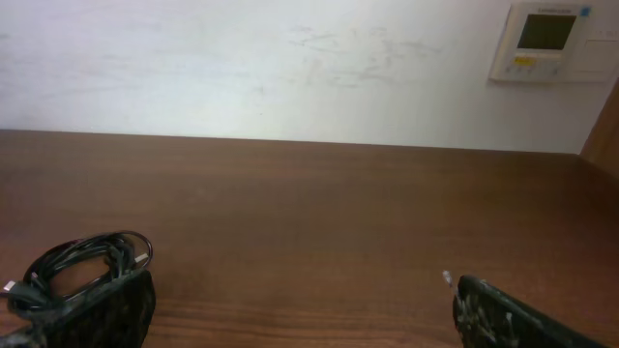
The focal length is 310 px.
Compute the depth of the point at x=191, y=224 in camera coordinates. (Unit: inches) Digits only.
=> 15
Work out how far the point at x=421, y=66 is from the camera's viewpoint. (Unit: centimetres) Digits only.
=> 57
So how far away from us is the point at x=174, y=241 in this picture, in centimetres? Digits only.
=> 36
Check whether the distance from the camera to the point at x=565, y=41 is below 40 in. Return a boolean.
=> true
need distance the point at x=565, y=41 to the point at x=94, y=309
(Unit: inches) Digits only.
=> 29
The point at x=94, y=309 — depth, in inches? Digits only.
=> 3
